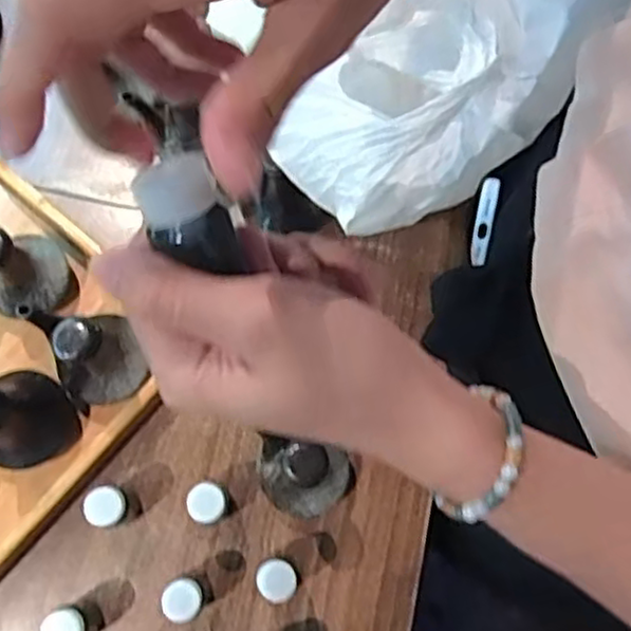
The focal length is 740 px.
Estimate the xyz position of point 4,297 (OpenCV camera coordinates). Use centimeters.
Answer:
(-22.6, -1.3, 53.1)

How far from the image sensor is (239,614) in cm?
53.7

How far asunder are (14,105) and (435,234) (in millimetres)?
455

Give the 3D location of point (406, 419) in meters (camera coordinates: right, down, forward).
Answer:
(0.031, 0.035, 0.249)

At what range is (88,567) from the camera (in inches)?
21.25

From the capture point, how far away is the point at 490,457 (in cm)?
25.7

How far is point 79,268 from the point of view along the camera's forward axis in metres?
0.587

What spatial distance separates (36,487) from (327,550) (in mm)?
218

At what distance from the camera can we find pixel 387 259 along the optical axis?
60.9 cm

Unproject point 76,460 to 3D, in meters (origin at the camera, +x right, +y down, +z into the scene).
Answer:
(-0.173, 0.104, 0.532)

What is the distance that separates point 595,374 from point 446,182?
0.195 metres

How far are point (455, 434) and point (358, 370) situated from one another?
0.043 metres

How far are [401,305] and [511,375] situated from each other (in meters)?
0.222

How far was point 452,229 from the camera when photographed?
60.9 cm

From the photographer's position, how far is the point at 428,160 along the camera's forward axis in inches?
19.54

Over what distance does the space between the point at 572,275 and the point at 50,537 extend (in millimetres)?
418

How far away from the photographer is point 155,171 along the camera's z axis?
0.231m

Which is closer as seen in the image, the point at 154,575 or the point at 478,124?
the point at 478,124

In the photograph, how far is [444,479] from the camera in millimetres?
257
